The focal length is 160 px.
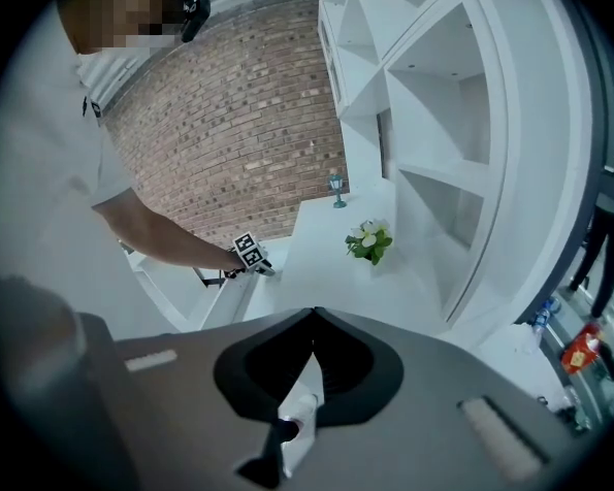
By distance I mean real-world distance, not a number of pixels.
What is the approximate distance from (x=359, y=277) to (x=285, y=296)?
7.95 inches

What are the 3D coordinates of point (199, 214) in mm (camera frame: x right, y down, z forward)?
(-1015, -280, 1304)

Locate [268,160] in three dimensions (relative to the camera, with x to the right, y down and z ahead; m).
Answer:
(-0.292, -0.631, 1.056)

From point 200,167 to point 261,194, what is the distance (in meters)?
0.582

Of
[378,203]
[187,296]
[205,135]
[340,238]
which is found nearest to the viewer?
[340,238]

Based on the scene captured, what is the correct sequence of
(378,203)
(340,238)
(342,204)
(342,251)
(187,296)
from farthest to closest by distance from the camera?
1. (187,296)
2. (342,204)
3. (378,203)
4. (340,238)
5. (342,251)

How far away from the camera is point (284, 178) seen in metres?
1.130

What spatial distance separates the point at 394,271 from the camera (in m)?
0.370

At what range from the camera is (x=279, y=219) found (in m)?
1.316

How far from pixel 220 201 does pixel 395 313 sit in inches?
56.53

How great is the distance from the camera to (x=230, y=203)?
124.8 cm

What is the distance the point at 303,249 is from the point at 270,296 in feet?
0.727

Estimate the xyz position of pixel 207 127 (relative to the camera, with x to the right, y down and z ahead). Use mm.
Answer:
(-781, -888, 902)

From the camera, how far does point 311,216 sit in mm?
831

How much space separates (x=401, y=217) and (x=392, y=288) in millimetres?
208

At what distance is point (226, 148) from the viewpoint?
0.999 m

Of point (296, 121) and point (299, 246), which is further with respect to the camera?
point (296, 121)

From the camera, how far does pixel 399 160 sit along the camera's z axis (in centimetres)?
31.6

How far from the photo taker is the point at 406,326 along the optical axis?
25.2cm

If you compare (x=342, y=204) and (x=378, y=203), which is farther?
(x=342, y=204)

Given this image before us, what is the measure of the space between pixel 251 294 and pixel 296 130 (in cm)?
106.8

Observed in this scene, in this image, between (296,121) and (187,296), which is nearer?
(296,121)

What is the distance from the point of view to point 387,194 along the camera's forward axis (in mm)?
808
